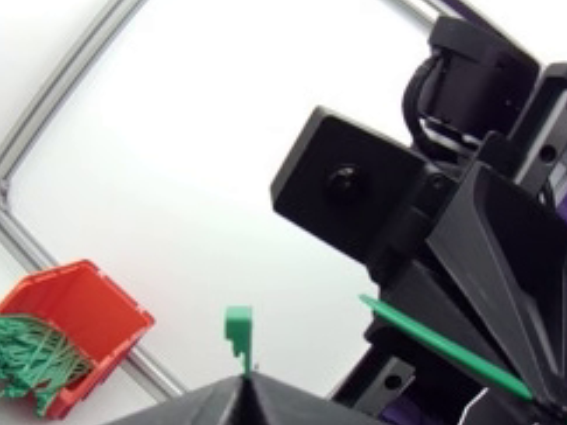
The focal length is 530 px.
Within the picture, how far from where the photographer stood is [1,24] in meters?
0.68

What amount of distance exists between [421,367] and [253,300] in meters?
0.67

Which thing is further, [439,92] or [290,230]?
[290,230]

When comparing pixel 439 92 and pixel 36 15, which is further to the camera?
pixel 36 15

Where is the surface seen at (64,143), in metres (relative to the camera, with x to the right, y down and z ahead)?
(-0.390, -0.128, 0.886)

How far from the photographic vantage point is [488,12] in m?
0.71

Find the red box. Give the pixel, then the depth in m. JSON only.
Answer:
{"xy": [103, 309], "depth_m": 0.744}

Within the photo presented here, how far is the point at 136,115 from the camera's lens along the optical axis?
2.851ft

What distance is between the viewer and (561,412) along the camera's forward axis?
0.315 feet

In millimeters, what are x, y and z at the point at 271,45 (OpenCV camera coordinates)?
(-16, -275, 843)

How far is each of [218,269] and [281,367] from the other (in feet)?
0.62

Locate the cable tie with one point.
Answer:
(236,332)

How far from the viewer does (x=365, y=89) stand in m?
0.82

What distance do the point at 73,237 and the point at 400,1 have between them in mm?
689

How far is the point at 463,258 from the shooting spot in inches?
5.63

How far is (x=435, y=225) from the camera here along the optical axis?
0.18 m

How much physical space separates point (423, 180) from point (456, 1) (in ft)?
2.52

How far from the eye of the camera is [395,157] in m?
0.19

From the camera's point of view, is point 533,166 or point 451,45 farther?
point 451,45
